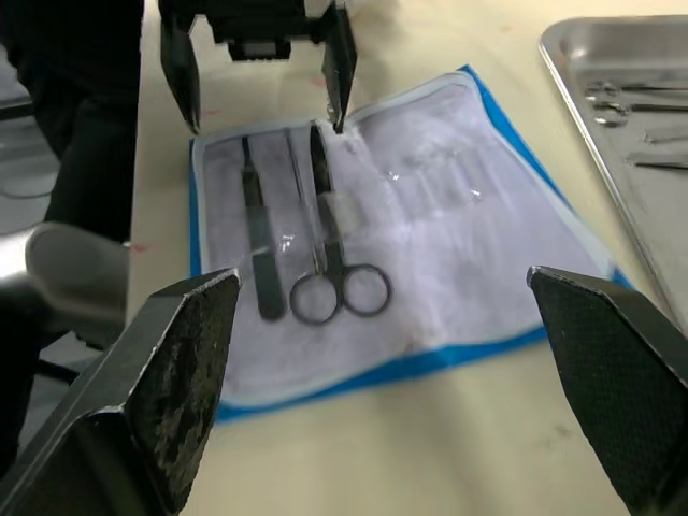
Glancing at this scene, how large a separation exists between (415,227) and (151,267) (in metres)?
0.13

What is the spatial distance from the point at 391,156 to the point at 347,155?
0.03m

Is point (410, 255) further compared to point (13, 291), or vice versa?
point (13, 291)

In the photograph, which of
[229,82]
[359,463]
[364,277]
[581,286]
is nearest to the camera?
[581,286]

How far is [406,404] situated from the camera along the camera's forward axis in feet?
0.53

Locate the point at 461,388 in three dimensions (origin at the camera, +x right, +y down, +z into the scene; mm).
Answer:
(46, 53, 166)

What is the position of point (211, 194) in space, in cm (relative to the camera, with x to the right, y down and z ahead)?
(-7.1, -3.3, 22.5)

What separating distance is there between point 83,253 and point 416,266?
0.31 m

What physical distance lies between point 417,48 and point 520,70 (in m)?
0.07

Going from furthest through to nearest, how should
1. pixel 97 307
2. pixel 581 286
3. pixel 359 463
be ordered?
pixel 97 307, pixel 359 463, pixel 581 286

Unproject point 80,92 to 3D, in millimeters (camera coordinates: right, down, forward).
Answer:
(-507, -310, 797)

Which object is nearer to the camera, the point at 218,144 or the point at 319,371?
the point at 319,371

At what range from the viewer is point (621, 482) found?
0.07m

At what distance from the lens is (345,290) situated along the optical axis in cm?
18.6

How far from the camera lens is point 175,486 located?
0.209ft

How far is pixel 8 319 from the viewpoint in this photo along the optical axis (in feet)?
1.07

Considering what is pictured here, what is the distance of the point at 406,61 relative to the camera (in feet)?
0.96

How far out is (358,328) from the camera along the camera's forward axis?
176mm

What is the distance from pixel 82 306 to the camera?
14.00 inches

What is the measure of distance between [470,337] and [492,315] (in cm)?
1.3

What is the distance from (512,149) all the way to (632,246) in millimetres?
76

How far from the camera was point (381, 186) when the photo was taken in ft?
0.72

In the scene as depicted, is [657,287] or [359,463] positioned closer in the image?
[359,463]
